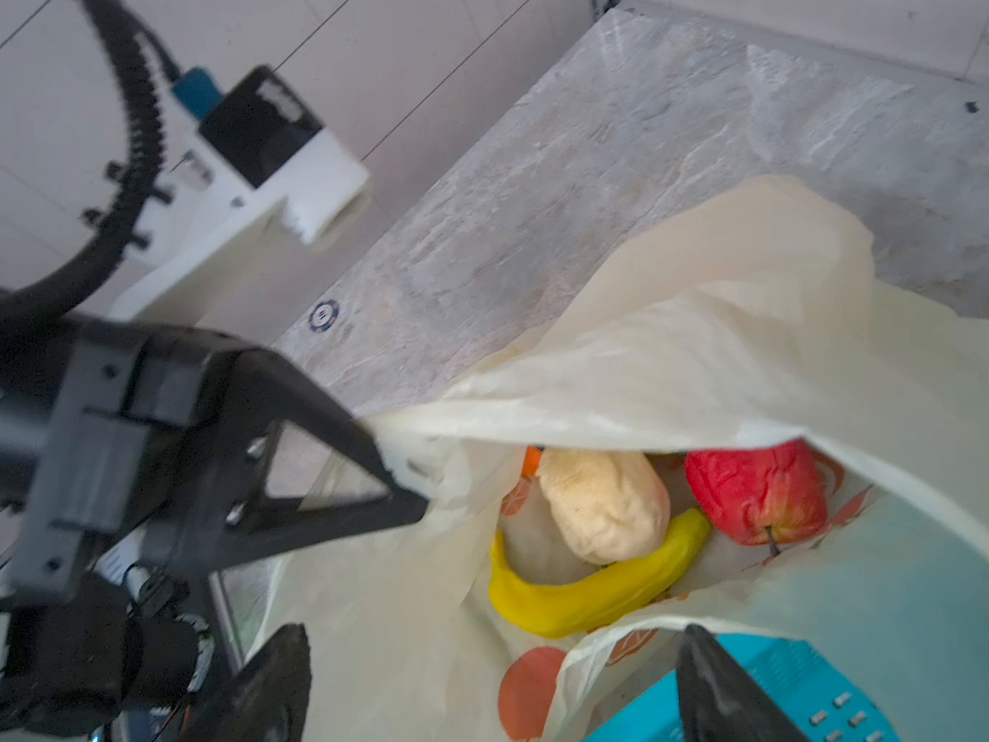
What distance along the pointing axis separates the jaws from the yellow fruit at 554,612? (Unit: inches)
5.8
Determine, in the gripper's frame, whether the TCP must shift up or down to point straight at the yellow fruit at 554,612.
down
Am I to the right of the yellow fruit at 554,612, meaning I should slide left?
No
